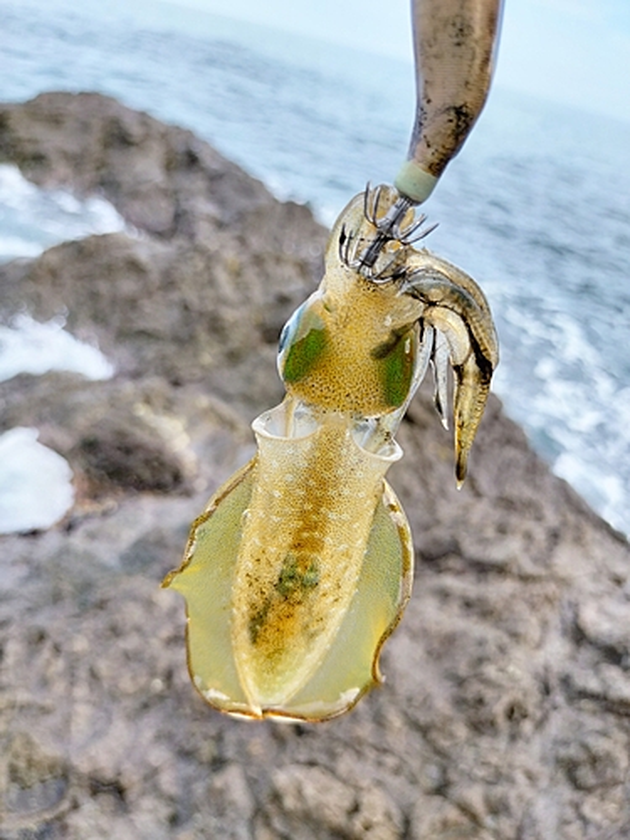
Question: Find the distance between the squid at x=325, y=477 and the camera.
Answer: approx. 293 mm

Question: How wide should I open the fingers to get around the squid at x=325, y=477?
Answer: approx. 51 mm

